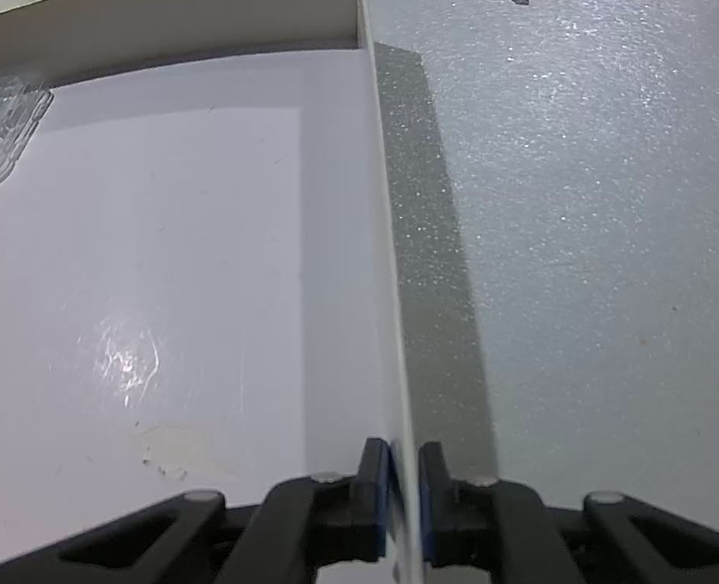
Input: Could you estimate how far point (282, 414) is from the camera?
Output: 0.178 meters.
Input: How much distance separates the camera from point (329, 145)?
Output: 0.239 meters.
Input: How far is point (246, 288) from where the picture was taken?
Output: 0.203 meters.
Input: Estimate the distance from the camera to point (101, 27).
Output: 0.262 meters.
